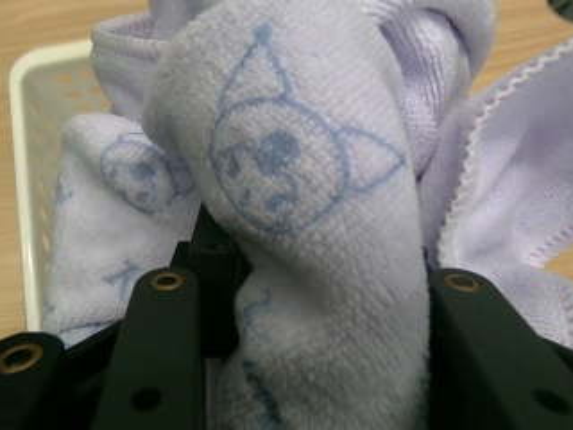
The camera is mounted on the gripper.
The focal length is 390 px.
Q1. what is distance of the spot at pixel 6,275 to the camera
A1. About 240 mm.

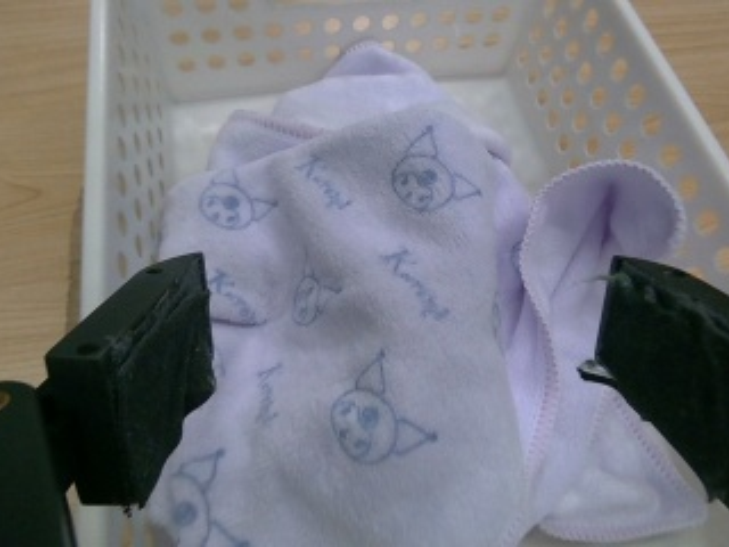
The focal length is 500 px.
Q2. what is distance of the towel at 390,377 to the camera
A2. About 135 mm.

